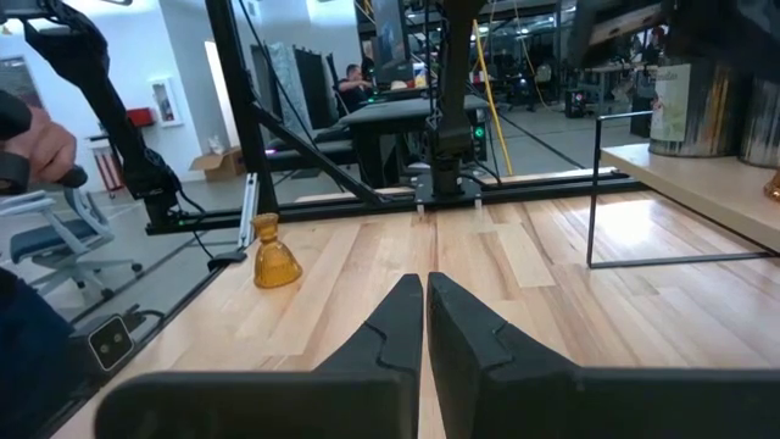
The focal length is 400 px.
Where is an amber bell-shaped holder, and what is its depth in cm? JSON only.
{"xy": [277, 267], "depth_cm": 54.5}
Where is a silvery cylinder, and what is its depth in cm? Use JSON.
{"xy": [697, 123], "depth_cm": 34.3}
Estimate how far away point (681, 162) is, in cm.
34.5
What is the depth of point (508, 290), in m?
0.46
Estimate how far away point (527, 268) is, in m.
0.50
